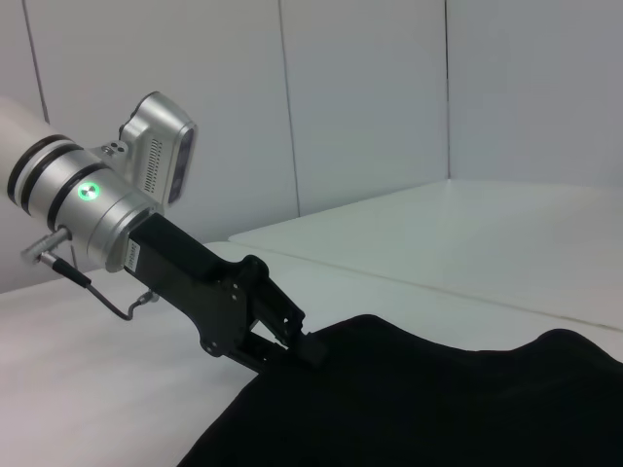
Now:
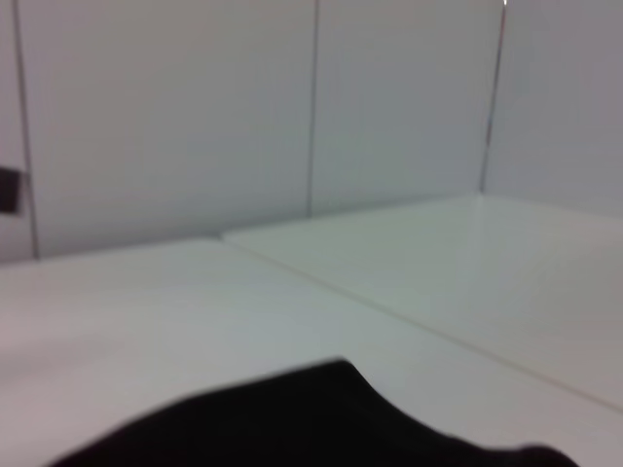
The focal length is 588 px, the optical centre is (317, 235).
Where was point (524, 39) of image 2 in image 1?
[464, 33]
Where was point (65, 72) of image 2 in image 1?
[78, 108]
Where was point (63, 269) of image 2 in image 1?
[97, 271]
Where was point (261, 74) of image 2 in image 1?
[240, 91]
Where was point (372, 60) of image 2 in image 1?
[333, 68]
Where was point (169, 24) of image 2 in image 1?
[159, 59]
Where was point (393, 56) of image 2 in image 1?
[352, 62]
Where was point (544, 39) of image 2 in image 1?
[481, 31]
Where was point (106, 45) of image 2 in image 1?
[109, 82]
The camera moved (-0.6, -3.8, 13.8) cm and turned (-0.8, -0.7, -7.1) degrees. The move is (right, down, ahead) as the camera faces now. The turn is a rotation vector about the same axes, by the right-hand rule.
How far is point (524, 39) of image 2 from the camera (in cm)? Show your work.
In image 1: (464, 33)
Lens distortion: small
Without the rotation = (464, 33) rotated by (0.8, 0.7, 7.1) degrees = (497, 43)
Parallax in x = 497 - 524 = -27 px
Pixels from centre = 497 - 317 = 180 px
Depth = (focal length · move right - pixels from centre · move ahead) / parallax = (588 · (-0.6) - 180 · 13.8) / (-27) = (-352.8 - 2484) / (-27) = -2836.8 / (-27) = 105.1 cm
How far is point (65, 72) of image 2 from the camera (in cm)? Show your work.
In image 1: (78, 108)
Lens distortion: small
Without the rotation = (78, 108) rotated by (0.8, 0.7, 7.1) degrees = (103, 72)
Parallax in x = 103 - 65 = 38 px
Pixels from centre = 103 - 317 = -214 px
Depth = (focal length · move right - pixels from centre · move ahead) / parallax = (588 · (-0.6) - (-214) · 13.8) / 38 = (-352.8 - (-2953.2)) / 38 = 2600.4 / 38 = 68.4 cm
